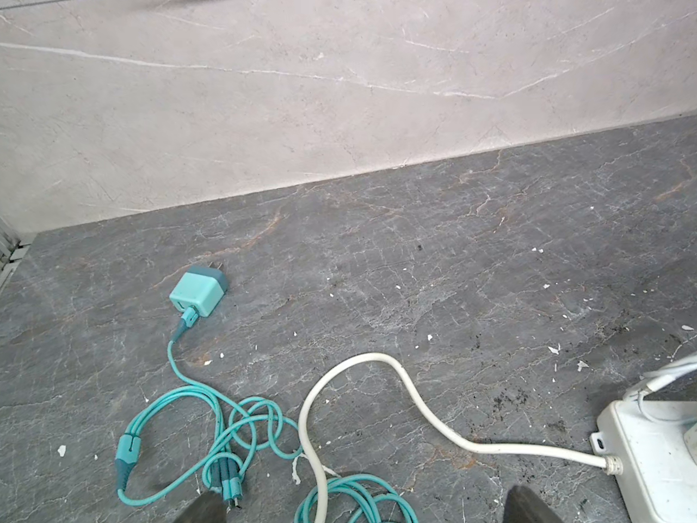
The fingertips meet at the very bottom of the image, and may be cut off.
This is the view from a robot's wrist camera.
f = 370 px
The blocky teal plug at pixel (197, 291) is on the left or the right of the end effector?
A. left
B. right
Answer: A
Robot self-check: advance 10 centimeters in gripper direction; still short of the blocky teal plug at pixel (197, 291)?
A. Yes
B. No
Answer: A
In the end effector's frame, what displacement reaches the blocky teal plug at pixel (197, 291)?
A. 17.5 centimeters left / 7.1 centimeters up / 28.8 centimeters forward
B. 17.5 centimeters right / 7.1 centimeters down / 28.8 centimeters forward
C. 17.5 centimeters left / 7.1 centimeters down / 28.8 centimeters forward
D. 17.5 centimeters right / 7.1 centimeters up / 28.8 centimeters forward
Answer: C
